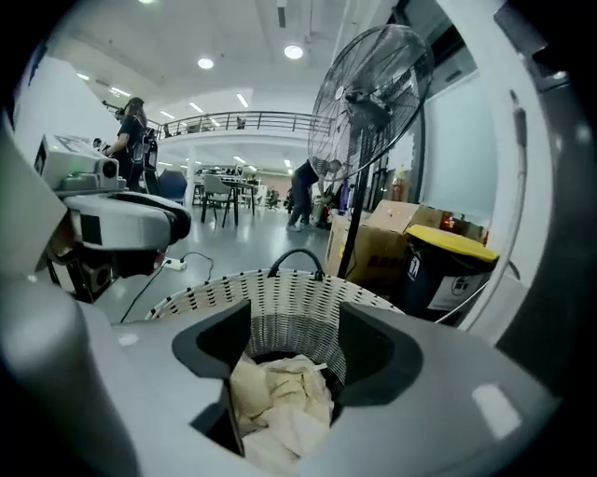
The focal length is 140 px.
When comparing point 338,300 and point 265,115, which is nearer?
point 338,300

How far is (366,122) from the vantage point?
459mm

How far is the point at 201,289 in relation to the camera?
0.789 feet

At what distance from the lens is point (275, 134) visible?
4065mm

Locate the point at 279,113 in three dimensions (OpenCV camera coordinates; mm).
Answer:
(-594, -4217, 3962)

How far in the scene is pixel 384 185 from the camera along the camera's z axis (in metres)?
1.792

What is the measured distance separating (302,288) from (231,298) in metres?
0.176

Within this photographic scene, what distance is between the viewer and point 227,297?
0.282m

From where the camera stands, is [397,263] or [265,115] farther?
[265,115]

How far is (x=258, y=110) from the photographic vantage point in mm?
3991

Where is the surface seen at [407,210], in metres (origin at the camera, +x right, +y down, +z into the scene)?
(0.766, -0.174, 0.826)

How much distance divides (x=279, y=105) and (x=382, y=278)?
5.911 m

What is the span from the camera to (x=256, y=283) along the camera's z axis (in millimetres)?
326

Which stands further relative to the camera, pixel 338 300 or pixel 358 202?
pixel 358 202

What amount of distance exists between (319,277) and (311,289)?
0.041 meters

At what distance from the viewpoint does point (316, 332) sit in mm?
357

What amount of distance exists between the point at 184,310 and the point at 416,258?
2.760 feet
